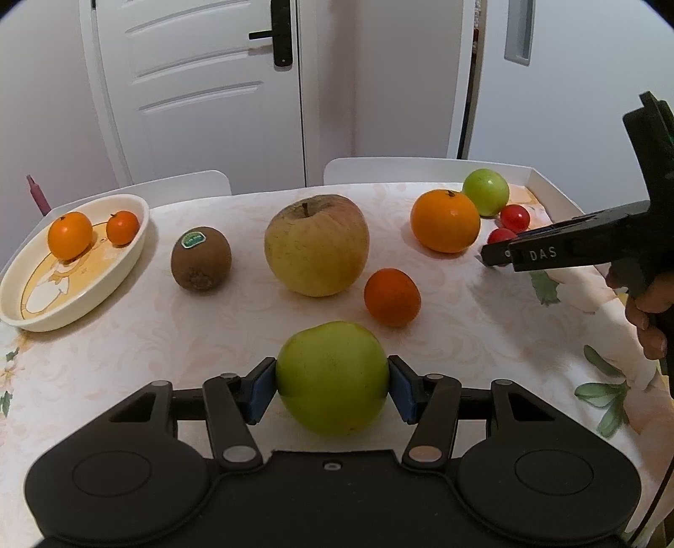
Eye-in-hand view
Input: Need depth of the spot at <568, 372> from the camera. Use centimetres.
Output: 17.3 centimetres
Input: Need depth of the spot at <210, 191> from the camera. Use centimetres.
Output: 32.3 centimetres
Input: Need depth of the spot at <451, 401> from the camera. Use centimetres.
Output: 8.5 centimetres
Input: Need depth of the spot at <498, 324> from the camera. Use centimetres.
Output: 20.6 centimetres
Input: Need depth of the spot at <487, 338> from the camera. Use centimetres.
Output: 19.8 centimetres
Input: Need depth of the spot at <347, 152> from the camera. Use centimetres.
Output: 117.3 centimetres
